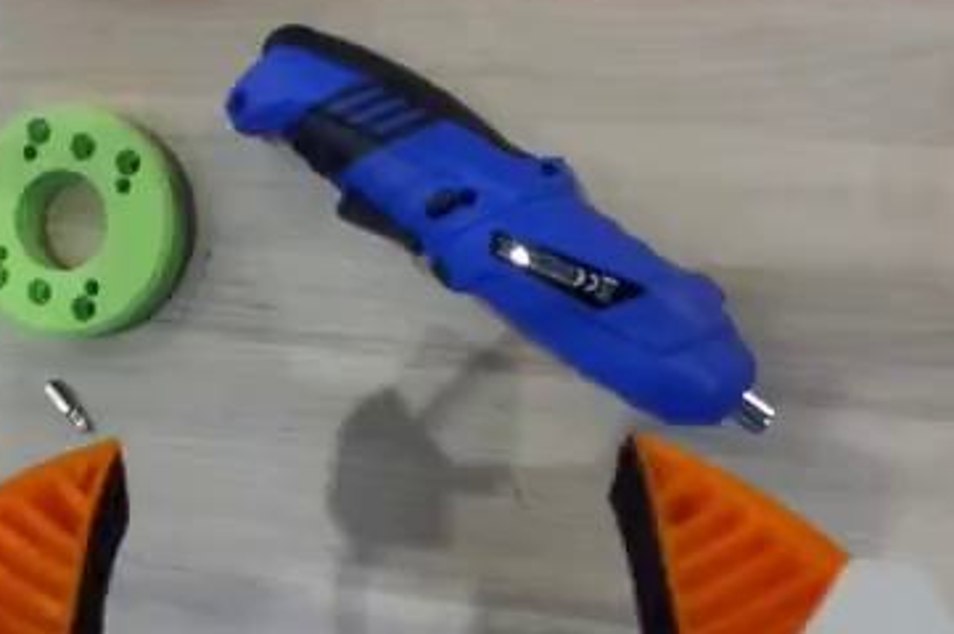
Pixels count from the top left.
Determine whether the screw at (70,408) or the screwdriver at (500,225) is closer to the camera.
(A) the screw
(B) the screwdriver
B
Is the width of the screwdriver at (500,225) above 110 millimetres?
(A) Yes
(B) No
B
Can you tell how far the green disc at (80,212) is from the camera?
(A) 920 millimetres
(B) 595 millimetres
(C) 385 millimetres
C
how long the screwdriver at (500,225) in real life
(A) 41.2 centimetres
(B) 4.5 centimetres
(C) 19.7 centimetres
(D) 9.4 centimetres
C
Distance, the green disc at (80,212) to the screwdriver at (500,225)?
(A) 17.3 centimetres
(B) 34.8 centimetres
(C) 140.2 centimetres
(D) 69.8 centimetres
A
